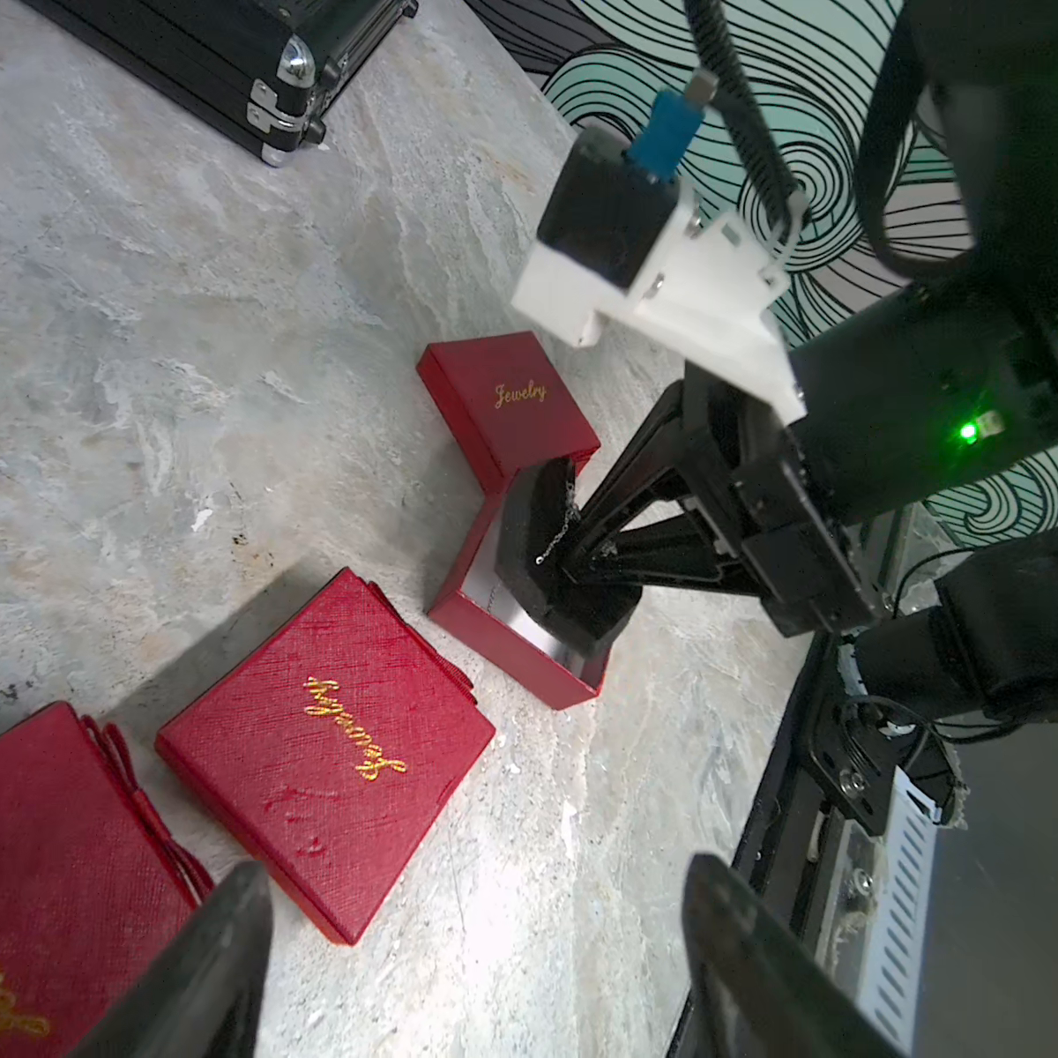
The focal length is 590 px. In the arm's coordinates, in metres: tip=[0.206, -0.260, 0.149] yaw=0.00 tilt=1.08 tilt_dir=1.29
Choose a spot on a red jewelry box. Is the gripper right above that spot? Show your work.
Red jewelry box: at (325, 747)
Going straight down, the gripper lands at: (311, 897)
Offset right in the picture ≈ -0.001 m
Offset up in the picture ≈ 0.041 m
Picture right, in the arm's axes = (cos(yaw), sin(yaw)) = (cos(0.00), sin(0.00)) = (1.000, 0.000)
Picture up, in the arm's axes = (-sin(yaw), cos(yaw)) = (0.000, 1.000)
Move = offset right × picture right + offset up × picture up = -0.001 × (1.000, 0.000) + 0.041 × (0.000, 1.000) = (-0.001, 0.041) m
Target = tip + move = (0.206, -0.260) + (-0.001, 0.041) = (0.205, -0.219) m
Distance to move = √((-0.001)² + 0.041²) = 0.041 m
Lined up (within 0.02 m)? 0.041 ≥ 0.02, so no
